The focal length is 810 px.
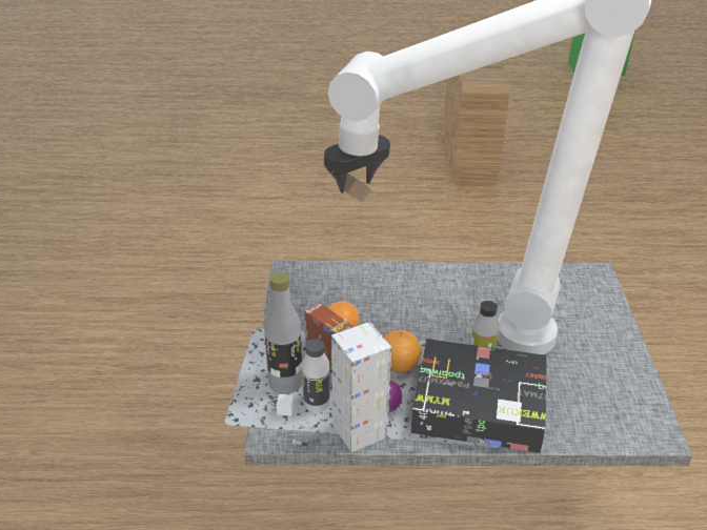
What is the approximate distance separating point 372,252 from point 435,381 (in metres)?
1.535

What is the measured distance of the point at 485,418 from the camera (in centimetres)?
128.1

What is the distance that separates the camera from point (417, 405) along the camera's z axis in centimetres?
130.2

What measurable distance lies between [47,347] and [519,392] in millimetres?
1646

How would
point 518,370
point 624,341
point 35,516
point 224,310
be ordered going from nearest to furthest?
point 518,370 → point 624,341 → point 35,516 → point 224,310

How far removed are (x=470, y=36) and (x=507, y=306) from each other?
19.09 inches

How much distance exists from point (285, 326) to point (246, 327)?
1.249m

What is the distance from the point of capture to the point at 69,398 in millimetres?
2295

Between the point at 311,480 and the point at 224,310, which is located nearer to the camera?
the point at 311,480

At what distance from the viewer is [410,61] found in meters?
1.256

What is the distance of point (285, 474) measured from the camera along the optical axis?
208.2cm

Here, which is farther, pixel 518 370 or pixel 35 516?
pixel 35 516

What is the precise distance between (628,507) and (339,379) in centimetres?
112.0

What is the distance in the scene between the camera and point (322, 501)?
2017 millimetres

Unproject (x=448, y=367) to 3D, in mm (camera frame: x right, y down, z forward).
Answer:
(162, 174, 1372)

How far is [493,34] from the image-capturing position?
1.182 metres

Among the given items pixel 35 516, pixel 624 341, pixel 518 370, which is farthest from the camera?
pixel 35 516

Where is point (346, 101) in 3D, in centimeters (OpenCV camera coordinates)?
(-1.1, -26.6, 131.6)

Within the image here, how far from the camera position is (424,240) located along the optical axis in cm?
292.6

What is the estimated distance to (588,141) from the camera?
122.3 cm

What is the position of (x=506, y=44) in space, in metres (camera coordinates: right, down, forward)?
(0.224, -0.323, 1.180)

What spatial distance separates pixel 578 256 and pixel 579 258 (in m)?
0.013

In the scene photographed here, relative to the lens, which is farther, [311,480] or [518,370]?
[311,480]
